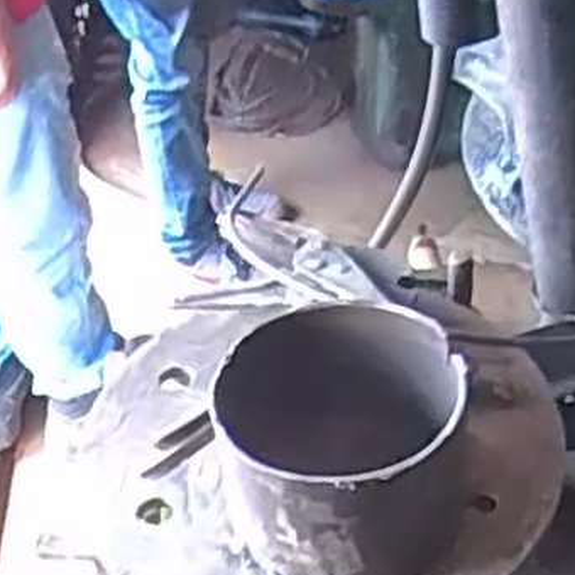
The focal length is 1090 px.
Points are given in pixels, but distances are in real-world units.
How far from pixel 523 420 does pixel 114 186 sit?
5.818ft

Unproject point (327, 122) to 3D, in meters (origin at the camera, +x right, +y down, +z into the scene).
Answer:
(0.086, -0.353, 2.352)

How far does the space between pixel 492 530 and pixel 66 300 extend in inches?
42.25

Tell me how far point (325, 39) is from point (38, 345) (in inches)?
45.81

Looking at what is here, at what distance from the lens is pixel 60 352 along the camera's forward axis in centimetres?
157.2

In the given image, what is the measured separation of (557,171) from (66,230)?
3.143 ft

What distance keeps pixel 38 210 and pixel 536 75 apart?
991 mm

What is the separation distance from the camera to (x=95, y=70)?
2.76m

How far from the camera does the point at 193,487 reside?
0.54m

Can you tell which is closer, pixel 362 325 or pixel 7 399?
pixel 362 325

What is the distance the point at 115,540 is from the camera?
0.53m

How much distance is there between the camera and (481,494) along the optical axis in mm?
524

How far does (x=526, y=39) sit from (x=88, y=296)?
3.517ft

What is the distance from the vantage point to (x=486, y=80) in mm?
868

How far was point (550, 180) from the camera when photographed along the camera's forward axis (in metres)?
0.58

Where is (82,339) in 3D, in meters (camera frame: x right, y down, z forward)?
(-0.286, 0.073, 1.560)

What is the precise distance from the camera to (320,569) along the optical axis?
1.549 feet

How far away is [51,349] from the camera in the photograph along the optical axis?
1.57 meters

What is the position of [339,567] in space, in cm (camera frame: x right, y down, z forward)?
(2.2, 12.0, 46.8)

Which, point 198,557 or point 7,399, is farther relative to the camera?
point 7,399
